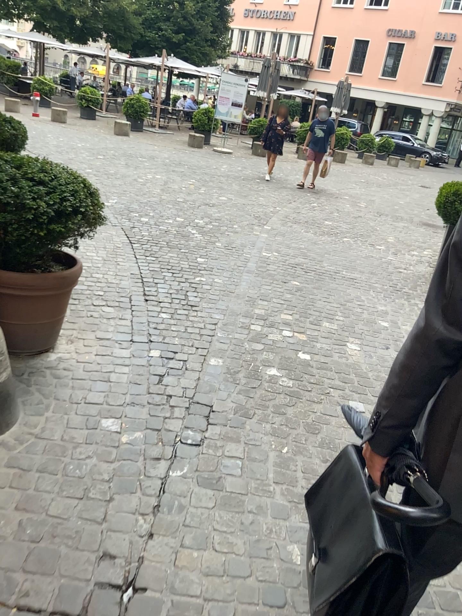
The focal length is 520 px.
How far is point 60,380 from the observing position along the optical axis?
99.4 inches

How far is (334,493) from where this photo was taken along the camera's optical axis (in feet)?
3.74

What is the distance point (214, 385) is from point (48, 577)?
1.37 m

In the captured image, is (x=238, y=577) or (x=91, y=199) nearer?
(x=238, y=577)

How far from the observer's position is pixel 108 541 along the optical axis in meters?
1.68

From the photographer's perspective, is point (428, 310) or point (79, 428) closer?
point (428, 310)

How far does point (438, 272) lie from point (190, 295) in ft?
10.5

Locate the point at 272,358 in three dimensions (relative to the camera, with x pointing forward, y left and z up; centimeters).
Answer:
(318, -26, -35)

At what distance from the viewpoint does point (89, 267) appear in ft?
14.0

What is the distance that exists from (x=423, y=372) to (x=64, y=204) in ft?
6.42

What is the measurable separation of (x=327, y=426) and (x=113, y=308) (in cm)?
171

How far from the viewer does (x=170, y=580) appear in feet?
5.21

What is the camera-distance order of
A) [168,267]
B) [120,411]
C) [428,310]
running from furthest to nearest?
[168,267] → [120,411] → [428,310]

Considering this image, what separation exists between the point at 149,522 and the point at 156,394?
33.5 inches

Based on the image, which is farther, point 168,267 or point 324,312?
point 168,267

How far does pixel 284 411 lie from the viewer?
103 inches

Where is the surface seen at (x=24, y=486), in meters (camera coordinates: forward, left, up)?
(1.84, 0.73, -0.66)

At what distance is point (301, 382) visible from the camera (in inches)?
116

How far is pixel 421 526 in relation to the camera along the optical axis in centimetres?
87

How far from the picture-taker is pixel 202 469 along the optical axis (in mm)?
2102

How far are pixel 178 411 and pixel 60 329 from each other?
1004 millimetres

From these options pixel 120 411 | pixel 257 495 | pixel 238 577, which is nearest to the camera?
pixel 238 577

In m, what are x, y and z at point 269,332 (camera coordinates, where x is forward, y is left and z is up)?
(3.58, -0.27, -0.21)
